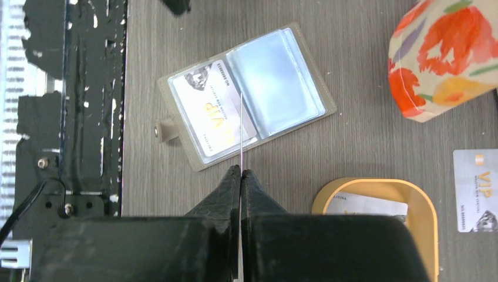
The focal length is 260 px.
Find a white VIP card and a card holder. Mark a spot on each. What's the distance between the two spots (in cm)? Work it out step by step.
White VIP card: pixel (474, 161), depth ≈ 26.3 cm
Card holder: pixel (265, 70), depth ≈ 25.4 cm
Gap in the image plane ≈ 23.9 cm
Depth gap = 26.3 − 25.4 = 0.9 cm
Straight-line distance = √(gap in the image plane² + depth gap²) = √(23.9² + 0.9²) = 23.9 cm
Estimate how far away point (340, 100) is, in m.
0.27
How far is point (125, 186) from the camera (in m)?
0.26
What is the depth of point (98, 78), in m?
0.26
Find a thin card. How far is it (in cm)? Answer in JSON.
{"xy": [348, 204], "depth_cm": 24.9}
